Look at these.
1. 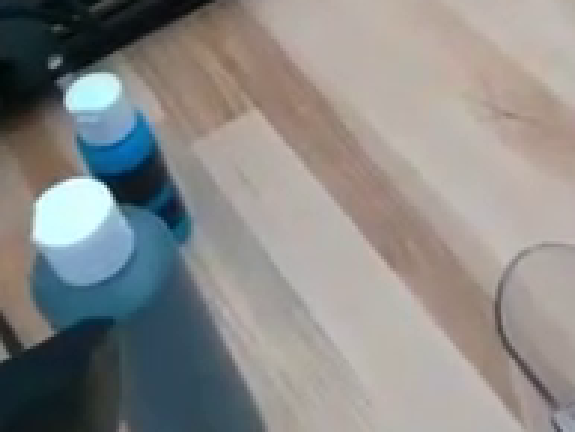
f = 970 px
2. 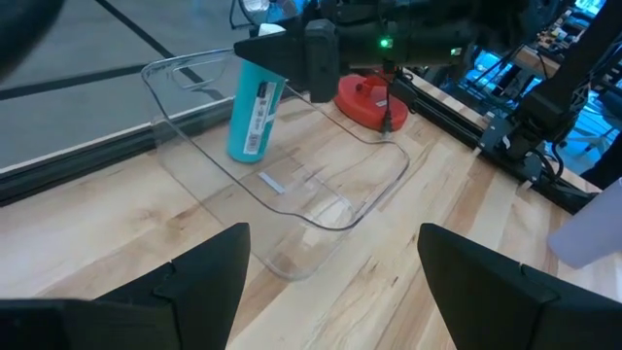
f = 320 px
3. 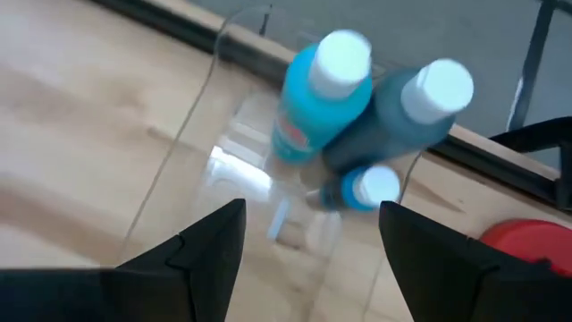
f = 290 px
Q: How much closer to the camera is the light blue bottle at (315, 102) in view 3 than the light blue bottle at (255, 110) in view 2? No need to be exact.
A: 18 cm.
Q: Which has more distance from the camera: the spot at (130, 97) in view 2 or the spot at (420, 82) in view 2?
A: The spot at (130, 97) in view 2.
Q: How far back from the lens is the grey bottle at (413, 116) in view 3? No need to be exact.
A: 16 cm.
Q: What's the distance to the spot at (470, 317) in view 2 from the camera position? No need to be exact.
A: 8 cm.
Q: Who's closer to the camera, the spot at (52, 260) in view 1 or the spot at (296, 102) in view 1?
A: The spot at (52, 260) in view 1.
